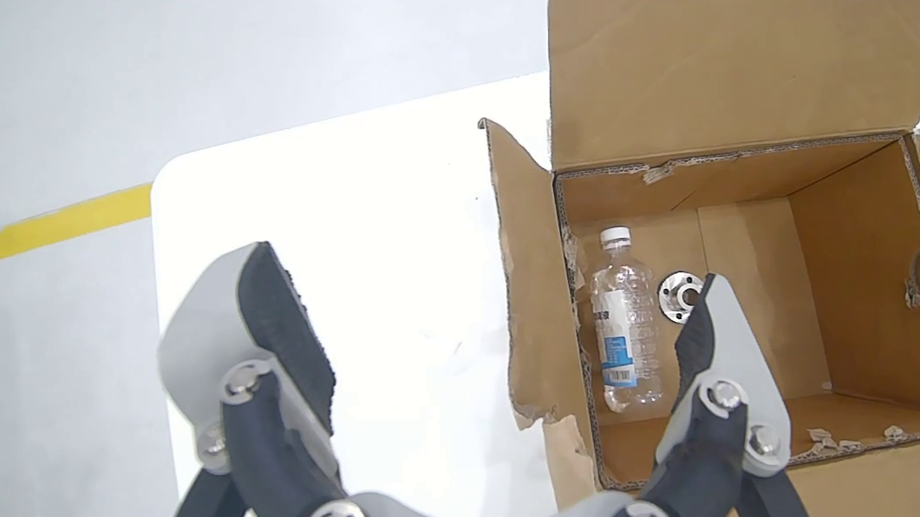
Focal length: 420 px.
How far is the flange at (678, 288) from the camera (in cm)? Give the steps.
Real size ≈ 5.6 cm
Opposite edges: (666, 318), (686, 272)
Size in pixels = √((686 − 666)² + (318 − 272)²) = 50 px
Depth = focal length × real size ÷ size in pixels = 420 × 5.6 ÷ 50 = 47.0 cm
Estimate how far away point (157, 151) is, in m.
1.166
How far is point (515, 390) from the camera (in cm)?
18.8
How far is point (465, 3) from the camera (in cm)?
123.6
